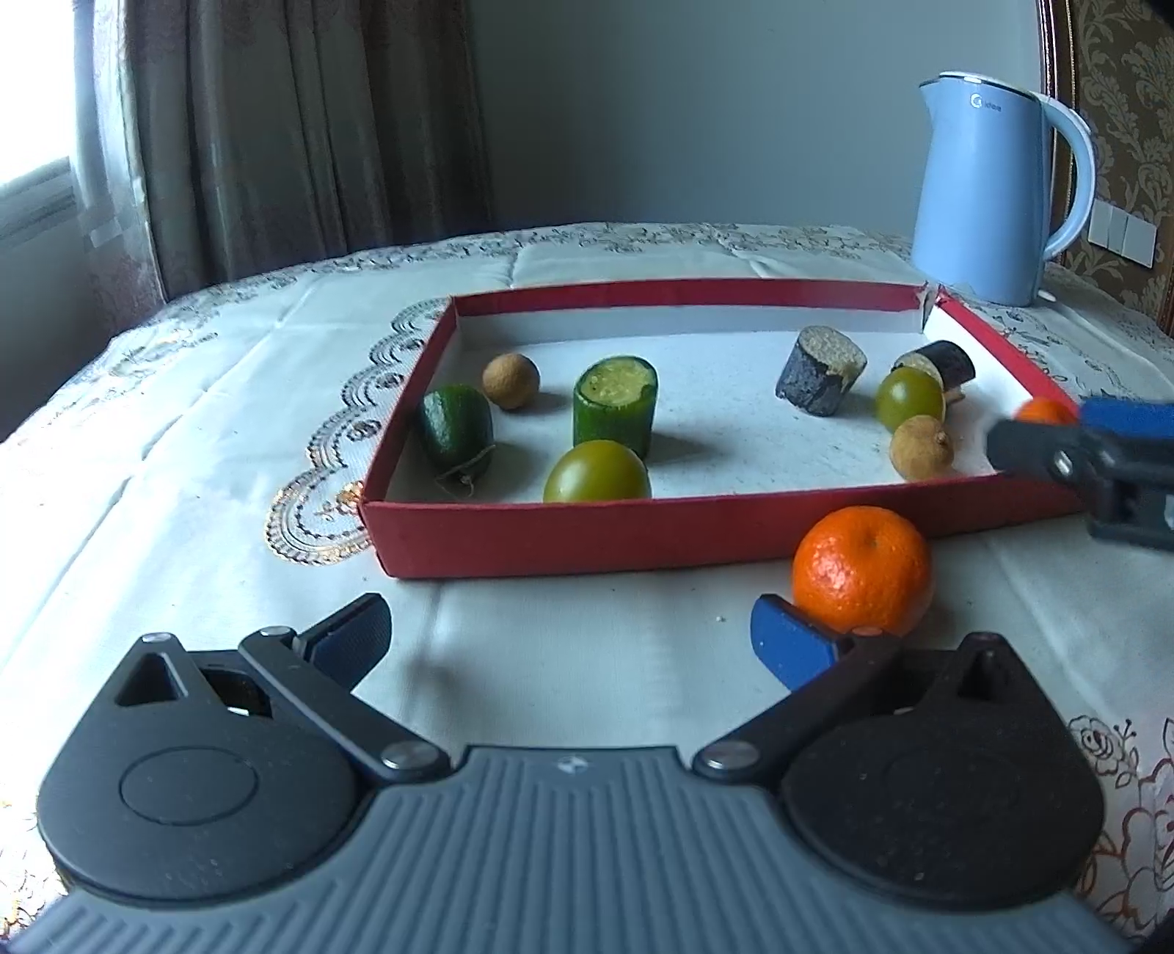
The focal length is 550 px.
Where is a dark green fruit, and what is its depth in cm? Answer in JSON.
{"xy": [456, 428], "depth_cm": 20.4}
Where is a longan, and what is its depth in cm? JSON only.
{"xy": [512, 380], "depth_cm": 24.7}
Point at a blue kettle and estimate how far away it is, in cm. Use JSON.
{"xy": [984, 191], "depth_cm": 36.1}
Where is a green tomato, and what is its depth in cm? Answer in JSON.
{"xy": [908, 398], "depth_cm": 20.8}
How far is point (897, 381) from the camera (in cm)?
21.3
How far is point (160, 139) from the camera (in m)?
0.480
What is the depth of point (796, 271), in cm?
43.4
